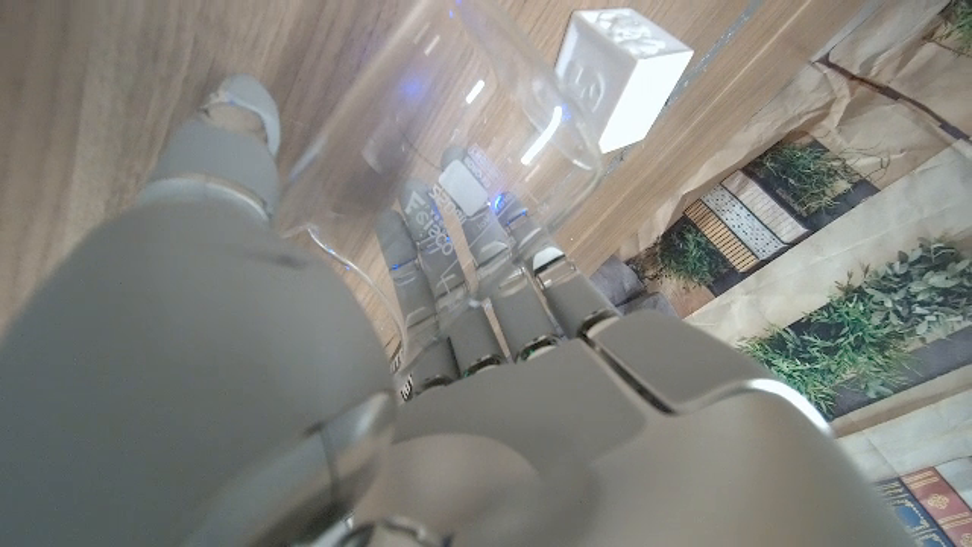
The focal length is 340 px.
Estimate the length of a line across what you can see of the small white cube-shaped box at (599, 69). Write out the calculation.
True size ≈ 7.1 cm
Endpoints: (562, 47), (662, 107)
Size in pixels = √((662 − 562)² + (107 − 47)²) = 117 px
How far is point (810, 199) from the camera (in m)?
0.448
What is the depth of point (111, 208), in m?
0.136
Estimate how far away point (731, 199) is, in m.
0.499
